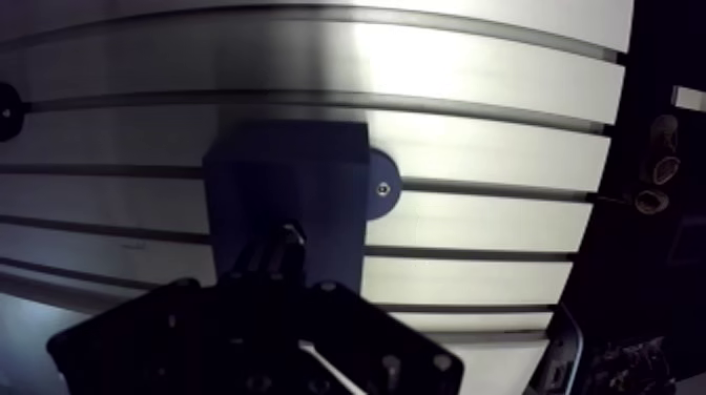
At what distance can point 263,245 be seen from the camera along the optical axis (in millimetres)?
161

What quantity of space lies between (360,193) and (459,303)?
0.523ft

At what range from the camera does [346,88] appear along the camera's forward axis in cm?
22.1

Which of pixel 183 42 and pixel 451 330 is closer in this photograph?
pixel 183 42

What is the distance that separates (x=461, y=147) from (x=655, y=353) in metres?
2.047

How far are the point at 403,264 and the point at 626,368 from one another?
6.328 ft

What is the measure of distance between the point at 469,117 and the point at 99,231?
281 mm

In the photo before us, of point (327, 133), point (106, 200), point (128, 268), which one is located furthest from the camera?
point (128, 268)

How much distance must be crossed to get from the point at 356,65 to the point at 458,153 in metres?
0.081

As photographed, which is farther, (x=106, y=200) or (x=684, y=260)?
(x=684, y=260)

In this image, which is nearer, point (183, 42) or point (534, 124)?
point (183, 42)

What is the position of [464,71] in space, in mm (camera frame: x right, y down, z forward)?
(66, -78, 214)

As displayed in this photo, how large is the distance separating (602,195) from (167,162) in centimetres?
147.5

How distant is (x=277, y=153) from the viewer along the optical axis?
0.177 m

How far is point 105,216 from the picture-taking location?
263mm

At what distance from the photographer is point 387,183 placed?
0.777ft

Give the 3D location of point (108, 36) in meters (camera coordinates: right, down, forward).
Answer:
(-0.151, -0.109, 0.204)

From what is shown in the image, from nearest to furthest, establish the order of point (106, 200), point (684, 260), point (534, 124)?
point (534, 124) → point (106, 200) → point (684, 260)

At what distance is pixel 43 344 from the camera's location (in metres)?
0.322

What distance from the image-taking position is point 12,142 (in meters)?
0.235

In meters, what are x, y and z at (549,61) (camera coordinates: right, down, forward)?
(0.120, -0.088, 0.208)

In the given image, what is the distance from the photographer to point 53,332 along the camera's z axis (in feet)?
1.021

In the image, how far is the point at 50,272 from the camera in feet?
0.968
